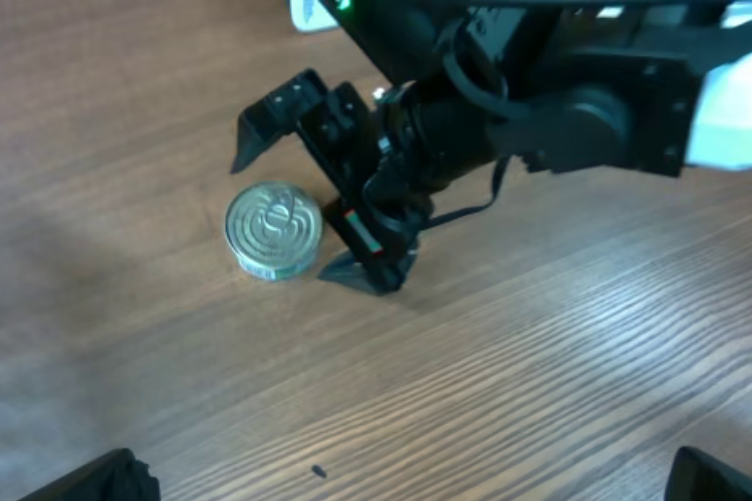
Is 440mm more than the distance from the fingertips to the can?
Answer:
Yes
